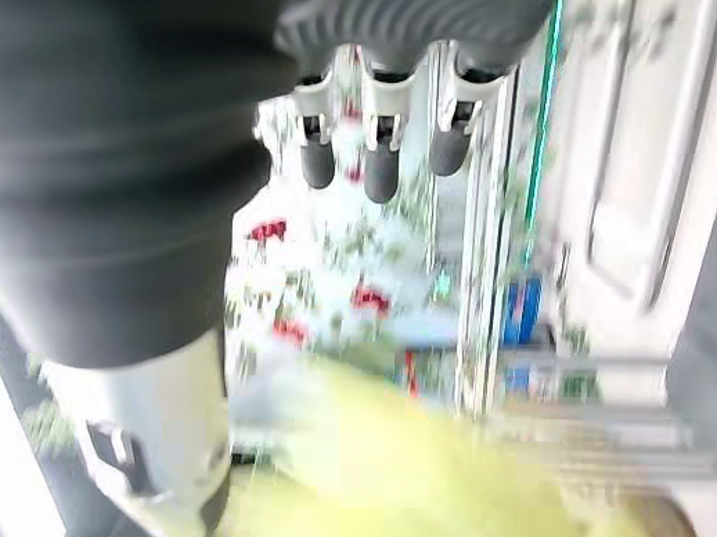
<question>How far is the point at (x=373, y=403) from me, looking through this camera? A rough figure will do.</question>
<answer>23cm.</answer>
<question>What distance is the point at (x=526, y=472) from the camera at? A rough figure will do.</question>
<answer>16cm.</answer>
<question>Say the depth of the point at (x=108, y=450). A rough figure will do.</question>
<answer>7cm.</answer>
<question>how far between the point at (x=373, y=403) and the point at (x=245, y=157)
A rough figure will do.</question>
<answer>19cm.</answer>
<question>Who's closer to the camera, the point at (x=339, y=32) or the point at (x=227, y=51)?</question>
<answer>The point at (x=227, y=51).</answer>
